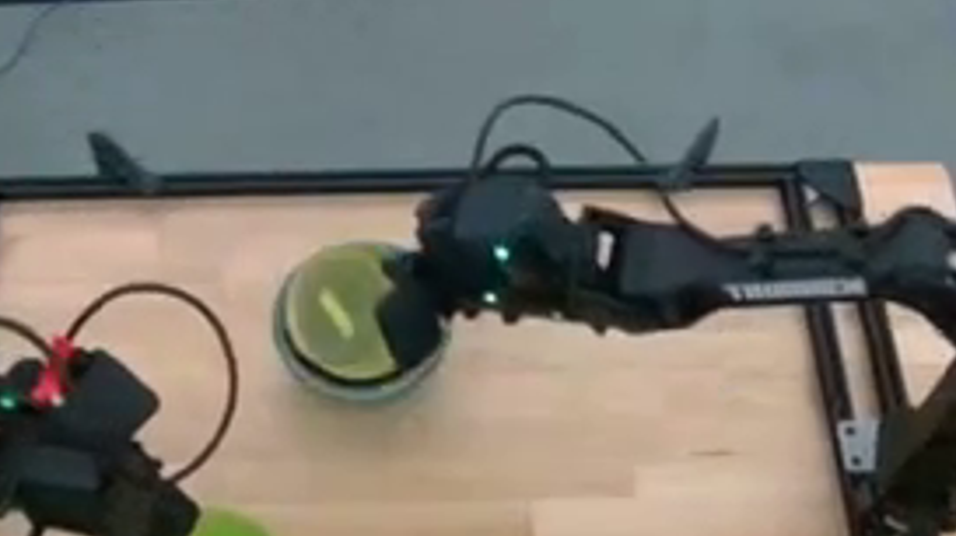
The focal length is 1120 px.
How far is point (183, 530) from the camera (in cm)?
78.5
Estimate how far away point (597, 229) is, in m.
0.813
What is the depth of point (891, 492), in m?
0.933
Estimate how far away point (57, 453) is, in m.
0.673
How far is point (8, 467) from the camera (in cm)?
67.4
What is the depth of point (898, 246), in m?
0.698
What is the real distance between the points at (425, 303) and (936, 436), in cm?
40.7
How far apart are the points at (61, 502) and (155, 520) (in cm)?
11.4
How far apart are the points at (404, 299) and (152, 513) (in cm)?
25.2
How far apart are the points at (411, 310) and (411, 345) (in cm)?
2.8
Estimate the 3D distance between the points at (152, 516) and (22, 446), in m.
0.127
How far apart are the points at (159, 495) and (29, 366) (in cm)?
14.7
